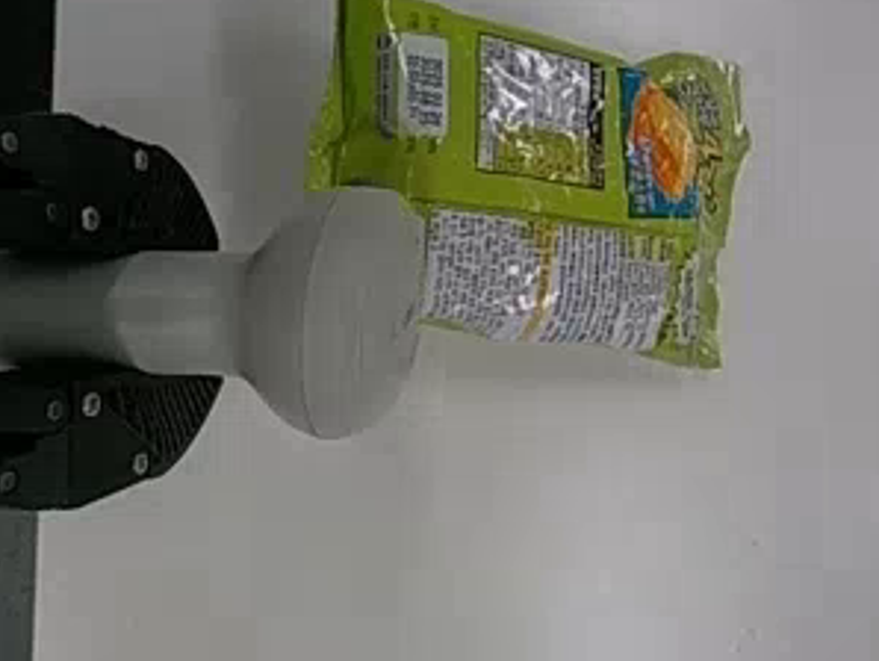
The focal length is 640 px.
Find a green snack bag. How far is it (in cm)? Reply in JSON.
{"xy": [558, 151], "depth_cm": 27.7}
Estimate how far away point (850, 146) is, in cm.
41.5
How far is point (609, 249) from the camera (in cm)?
29.0
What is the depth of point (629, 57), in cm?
35.4
